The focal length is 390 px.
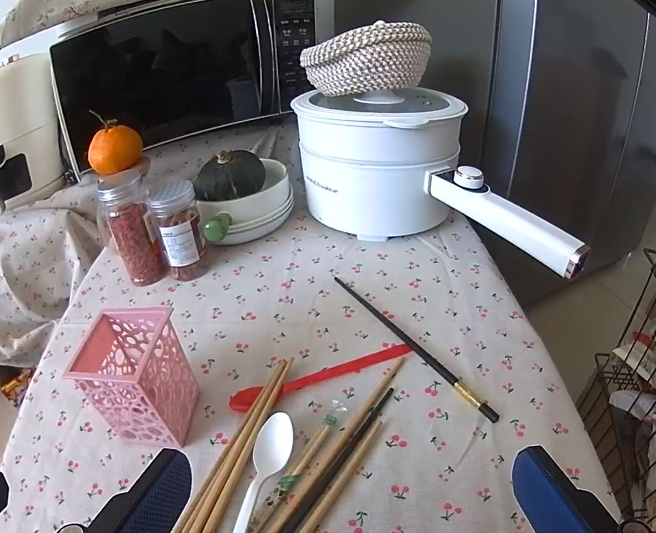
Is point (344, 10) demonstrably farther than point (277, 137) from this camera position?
Yes

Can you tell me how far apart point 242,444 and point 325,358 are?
0.120 meters

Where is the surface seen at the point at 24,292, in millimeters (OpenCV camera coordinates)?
(-581, 16, 574)

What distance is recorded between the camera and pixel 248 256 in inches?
20.25

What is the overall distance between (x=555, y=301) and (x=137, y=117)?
979mm

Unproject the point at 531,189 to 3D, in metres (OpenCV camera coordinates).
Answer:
(0.337, -0.143, 0.584)

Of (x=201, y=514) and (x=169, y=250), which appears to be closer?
(x=201, y=514)

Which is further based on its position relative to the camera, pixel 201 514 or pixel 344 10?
pixel 344 10

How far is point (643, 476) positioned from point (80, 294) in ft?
2.534

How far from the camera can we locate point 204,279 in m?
0.480

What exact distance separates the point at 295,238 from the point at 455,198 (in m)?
0.224

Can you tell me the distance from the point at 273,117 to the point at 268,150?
0.069 meters

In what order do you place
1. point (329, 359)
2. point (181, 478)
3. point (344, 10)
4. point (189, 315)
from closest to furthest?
point (181, 478) < point (329, 359) < point (189, 315) < point (344, 10)

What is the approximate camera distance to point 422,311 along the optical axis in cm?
41.2

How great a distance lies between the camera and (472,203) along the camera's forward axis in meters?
0.412

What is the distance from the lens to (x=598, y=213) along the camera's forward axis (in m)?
0.741

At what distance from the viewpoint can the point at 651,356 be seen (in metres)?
0.365

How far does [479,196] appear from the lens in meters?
0.408

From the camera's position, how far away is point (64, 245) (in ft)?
1.922

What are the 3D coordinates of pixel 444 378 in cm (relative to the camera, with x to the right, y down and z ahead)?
(10.7, 10.1, 33.3)

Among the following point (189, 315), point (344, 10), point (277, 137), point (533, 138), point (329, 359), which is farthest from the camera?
point (344, 10)

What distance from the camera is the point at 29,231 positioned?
542mm

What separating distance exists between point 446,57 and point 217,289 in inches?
20.92
